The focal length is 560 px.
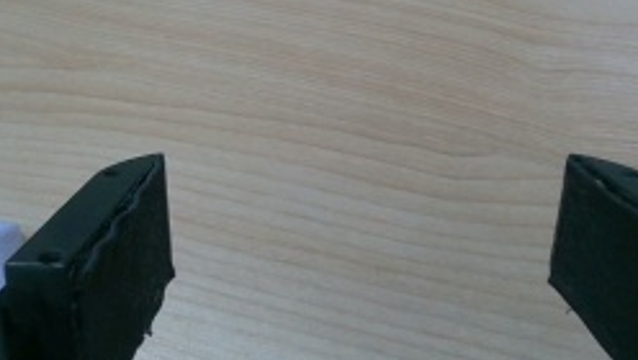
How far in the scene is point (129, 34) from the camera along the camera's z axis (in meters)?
0.23

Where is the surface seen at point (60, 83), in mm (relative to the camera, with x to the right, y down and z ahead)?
(-102, -38, 218)

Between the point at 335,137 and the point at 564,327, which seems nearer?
the point at 564,327

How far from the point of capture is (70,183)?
188 mm

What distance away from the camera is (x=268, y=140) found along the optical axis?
0.642 ft

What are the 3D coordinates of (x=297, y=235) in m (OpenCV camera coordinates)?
(-0.007, 0.017, 0.173)

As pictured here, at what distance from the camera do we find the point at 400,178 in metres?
0.18

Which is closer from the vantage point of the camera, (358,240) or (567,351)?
(567,351)

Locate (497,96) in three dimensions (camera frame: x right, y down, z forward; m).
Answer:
(0.065, -0.031, 0.203)

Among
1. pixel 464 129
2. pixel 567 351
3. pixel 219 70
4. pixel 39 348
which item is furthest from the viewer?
pixel 219 70

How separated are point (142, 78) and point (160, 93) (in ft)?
0.04

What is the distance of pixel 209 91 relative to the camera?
21.1cm

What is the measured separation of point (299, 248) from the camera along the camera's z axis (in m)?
0.17

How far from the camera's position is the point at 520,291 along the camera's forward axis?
0.16 meters

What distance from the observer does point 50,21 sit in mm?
241

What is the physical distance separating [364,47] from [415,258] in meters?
0.09

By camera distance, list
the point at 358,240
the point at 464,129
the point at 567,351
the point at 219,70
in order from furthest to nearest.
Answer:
1. the point at 219,70
2. the point at 464,129
3. the point at 358,240
4. the point at 567,351

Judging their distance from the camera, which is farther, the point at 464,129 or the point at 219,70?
the point at 219,70

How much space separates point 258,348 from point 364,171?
0.07 metres

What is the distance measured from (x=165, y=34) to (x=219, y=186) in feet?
0.28

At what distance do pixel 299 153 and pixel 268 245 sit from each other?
3.7 centimetres

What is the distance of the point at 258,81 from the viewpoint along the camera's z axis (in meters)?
0.21

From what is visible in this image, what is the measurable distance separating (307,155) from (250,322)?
60 mm
